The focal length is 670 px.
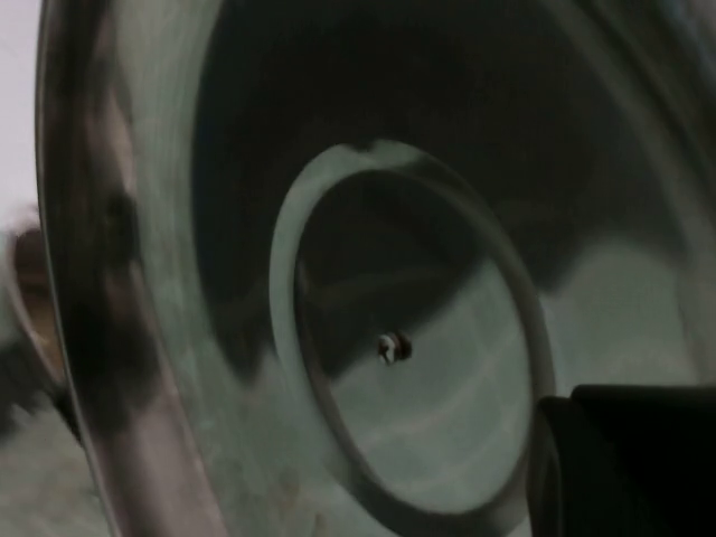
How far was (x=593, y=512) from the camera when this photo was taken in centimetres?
7.7

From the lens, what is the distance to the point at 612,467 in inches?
3.42
